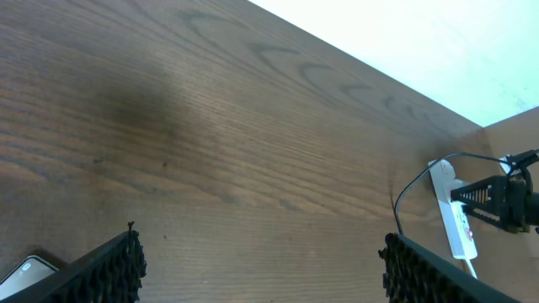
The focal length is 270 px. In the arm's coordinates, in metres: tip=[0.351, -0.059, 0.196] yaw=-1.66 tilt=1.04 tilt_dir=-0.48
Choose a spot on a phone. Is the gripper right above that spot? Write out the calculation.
Phone: pixel (34, 268)
Where the gripper would land: (146, 272)
Error right in the image ≈ -0.080 m
Error up in the image ≈ -0.001 m
Image right, in the arm's axes = (cos(yaw), sin(yaw)) = (cos(-1.66), sin(-1.66)) = (-0.089, -0.996)
Image up, in the arm's axes = (-sin(yaw), cos(yaw)) = (0.996, -0.089)
Move = error right × image right + error up × image up = -0.080 × (-0.089, -0.996) + (-0.001) × (0.996, -0.089) = (0.006, 0.080) m
Target = tip + move = (0.351, -0.059) + (0.006, 0.080) = (0.357, 0.021) m
Length of the move = √(0.006² + 0.080²) = 0.080 m
Lined up (within 0.02 m)? 0.080 ≥ 0.02, so no
